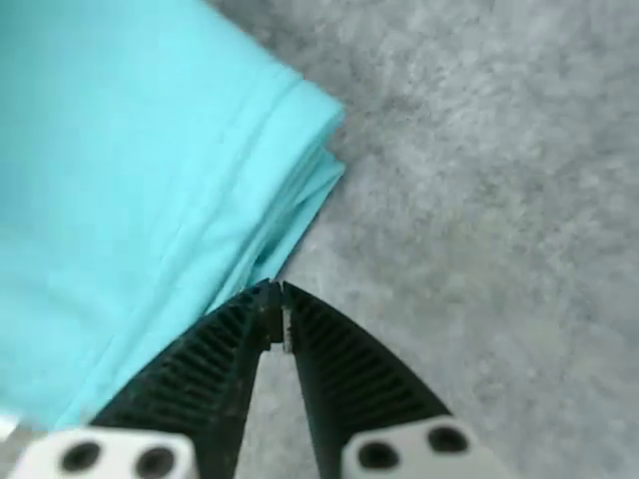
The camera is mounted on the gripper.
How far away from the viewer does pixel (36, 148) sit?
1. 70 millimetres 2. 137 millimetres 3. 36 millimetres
2
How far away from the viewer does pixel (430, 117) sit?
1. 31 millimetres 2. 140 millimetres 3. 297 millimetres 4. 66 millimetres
2
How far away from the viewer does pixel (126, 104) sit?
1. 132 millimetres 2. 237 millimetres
1
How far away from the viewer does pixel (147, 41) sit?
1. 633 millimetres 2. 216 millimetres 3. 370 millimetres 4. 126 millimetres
4
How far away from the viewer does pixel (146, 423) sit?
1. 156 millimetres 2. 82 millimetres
2
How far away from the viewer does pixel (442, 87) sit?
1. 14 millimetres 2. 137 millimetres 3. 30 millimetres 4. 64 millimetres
2
